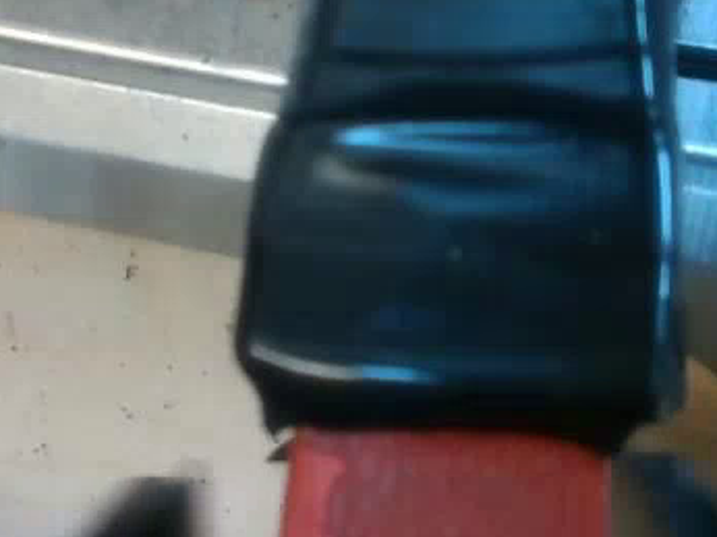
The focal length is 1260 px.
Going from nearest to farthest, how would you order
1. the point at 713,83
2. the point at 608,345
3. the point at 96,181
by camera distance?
the point at 608,345 < the point at 713,83 < the point at 96,181

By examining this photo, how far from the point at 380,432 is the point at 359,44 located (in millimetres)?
26

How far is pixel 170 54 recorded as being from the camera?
0.195 metres

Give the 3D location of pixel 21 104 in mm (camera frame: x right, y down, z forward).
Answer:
(-52, -25, 201)

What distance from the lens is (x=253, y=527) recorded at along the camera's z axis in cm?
23.0

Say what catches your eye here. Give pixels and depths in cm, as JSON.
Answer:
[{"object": "handle", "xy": [463, 193], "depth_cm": 8.0}]

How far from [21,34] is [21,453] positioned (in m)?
0.083

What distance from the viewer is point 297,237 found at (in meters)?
0.082

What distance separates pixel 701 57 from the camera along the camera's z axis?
0.181 metres

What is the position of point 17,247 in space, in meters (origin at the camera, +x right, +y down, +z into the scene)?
(-0.067, -0.004, 0.253)

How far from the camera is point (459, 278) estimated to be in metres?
0.079

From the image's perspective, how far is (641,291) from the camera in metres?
0.079

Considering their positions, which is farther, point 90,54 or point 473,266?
point 90,54

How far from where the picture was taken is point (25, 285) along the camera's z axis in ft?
0.821

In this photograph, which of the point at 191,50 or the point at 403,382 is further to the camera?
the point at 191,50

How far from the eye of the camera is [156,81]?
0.195 m

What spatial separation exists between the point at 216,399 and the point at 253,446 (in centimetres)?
1.2
